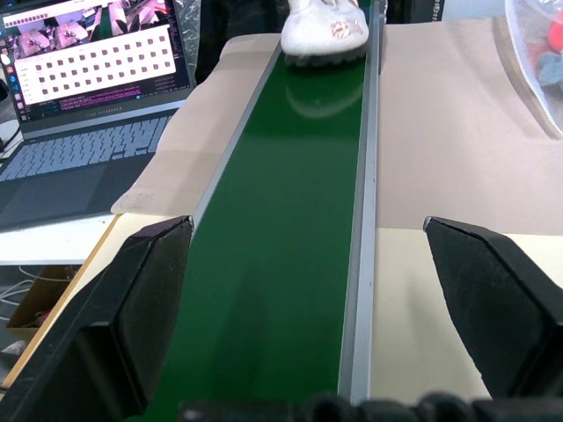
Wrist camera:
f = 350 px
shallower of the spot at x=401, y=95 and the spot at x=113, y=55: The spot at x=401, y=95
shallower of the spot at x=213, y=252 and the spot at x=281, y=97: The spot at x=213, y=252
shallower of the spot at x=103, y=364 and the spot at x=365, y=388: The spot at x=103, y=364
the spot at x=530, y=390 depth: 0.065m
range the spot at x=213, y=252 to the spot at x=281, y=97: 0.144m
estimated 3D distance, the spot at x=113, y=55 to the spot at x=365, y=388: 0.644m
